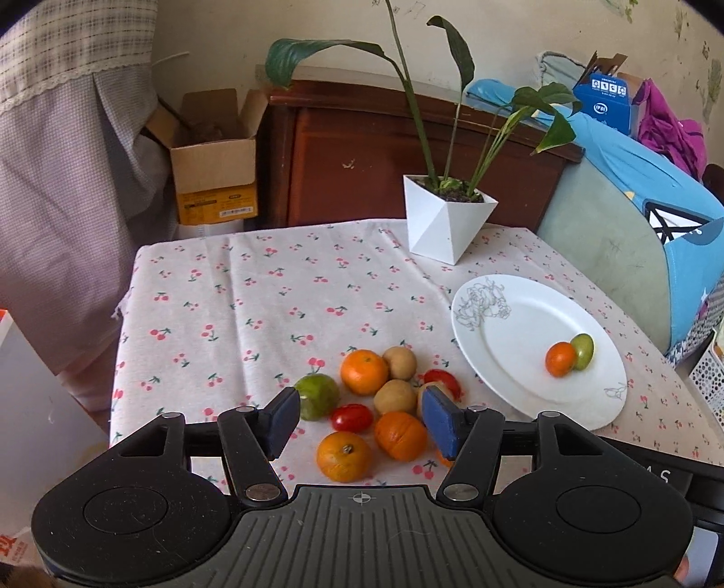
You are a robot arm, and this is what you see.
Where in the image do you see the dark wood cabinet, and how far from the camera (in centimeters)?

(353, 154), 35.2 centimeters

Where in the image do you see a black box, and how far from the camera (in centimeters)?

No black box in view, so I can't say.

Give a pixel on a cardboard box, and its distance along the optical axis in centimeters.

(213, 168), 41.2 centimeters

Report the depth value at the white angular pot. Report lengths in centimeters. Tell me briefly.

34.4 centimeters.

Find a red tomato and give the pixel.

(352, 417)

